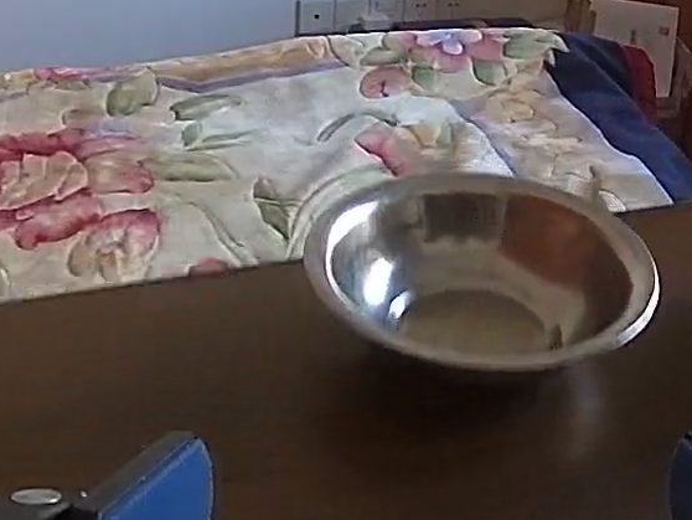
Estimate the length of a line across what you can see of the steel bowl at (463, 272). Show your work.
Real size ~ 13.3 cm
Edge pixels: (306, 266), (657, 283)
Apparent size = sqrt((657 - 306)**2 + (283 - 266)**2) = 351 px
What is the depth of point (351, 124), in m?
1.16
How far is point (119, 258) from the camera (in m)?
0.87
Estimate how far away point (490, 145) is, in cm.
114.2
